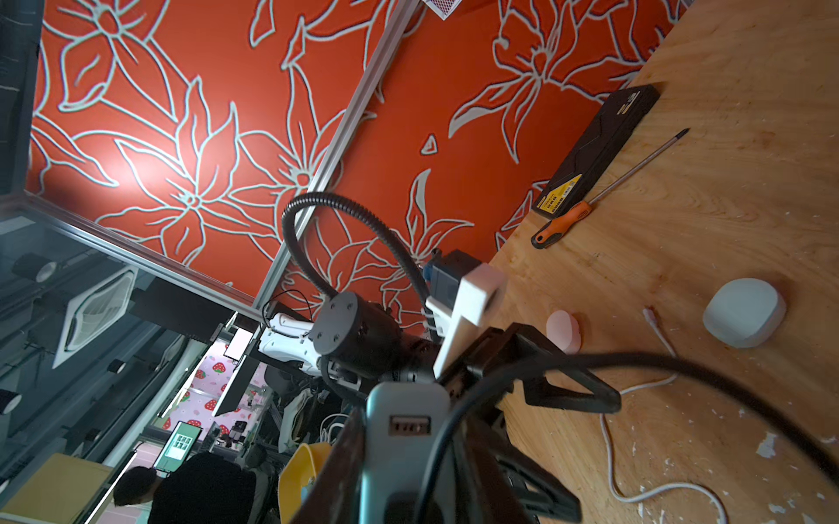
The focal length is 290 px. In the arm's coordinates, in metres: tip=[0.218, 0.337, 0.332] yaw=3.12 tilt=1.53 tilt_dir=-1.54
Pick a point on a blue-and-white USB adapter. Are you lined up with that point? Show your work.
Blue-and-white USB adapter: pixel (398, 405)
Spot straight below the gripper: (412, 422)
Offset right in the picture ≈ 0.006 m (measured parallel to the ground, though from here the point appears left of the landing spot)
Offset up in the picture ≈ -0.001 m
Picture right, in the arm's axes = (cos(yaw), sin(yaw)) = (cos(3.12), sin(3.12)) = (-1.000, 0.022)
Picture up, in the arm's axes = (-sin(yaw), cos(yaw)) = (-0.022, -1.000)
Move = offset right · picture right + offset up · picture up = 0.006 · (-1.000, 0.022) + (-0.001) · (-0.022, -1.000) = (-0.006, 0.001) m
New position = tip + move = (0.218, 0.337) + (-0.006, 0.001) = (0.212, 0.338) m
Length of the move = √((-0.006)² + 0.001²) = 0.006 m
Lined up (within 0.02 m)? 0.006 < 0.02, so yes
